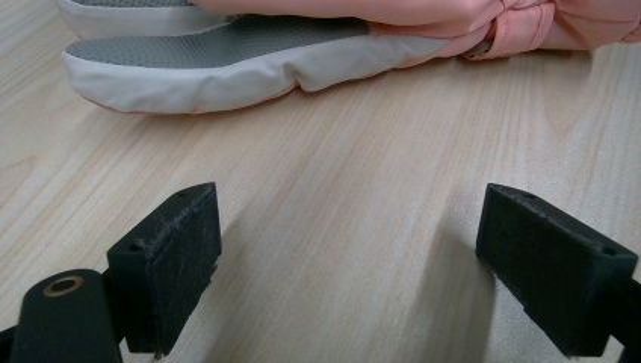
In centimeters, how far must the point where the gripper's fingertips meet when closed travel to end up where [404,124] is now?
4.0

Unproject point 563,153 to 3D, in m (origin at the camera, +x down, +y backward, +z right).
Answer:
(-0.011, -0.124, 0.092)

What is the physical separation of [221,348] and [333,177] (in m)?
0.064

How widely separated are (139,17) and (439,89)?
117 mm

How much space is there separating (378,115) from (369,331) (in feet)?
0.257

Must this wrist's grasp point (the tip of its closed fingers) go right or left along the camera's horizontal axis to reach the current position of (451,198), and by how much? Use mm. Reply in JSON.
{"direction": "right", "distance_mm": 36}

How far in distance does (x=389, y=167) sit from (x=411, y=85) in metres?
0.041

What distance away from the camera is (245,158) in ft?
0.394

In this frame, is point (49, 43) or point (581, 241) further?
point (49, 43)

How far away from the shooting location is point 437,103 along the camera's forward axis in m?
0.133

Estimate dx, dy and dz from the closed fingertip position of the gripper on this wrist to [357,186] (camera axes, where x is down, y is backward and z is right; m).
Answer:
(-0.006, -0.002, 0.003)

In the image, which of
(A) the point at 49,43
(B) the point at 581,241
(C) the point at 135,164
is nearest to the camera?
(B) the point at 581,241

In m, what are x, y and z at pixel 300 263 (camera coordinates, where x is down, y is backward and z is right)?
(0.026, -0.104, -0.007)

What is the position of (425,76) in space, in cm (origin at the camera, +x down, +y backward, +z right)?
(-4.5, -13.9, 4.5)

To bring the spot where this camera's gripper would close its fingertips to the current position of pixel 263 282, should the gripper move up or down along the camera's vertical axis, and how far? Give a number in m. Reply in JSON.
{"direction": "down", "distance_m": 0.024}

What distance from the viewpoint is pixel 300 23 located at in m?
0.118

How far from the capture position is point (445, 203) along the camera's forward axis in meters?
0.114

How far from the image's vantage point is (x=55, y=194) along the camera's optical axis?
113 millimetres

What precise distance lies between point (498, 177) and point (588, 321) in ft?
0.210

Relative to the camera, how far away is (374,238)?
0.354 feet

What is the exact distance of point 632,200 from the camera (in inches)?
4.54

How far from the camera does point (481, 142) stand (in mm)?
125

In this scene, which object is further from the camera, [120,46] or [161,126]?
[161,126]

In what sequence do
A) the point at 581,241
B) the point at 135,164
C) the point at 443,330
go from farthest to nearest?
1. the point at 135,164
2. the point at 443,330
3. the point at 581,241

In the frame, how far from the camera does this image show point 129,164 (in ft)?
0.388

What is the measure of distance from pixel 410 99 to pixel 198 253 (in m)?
0.101
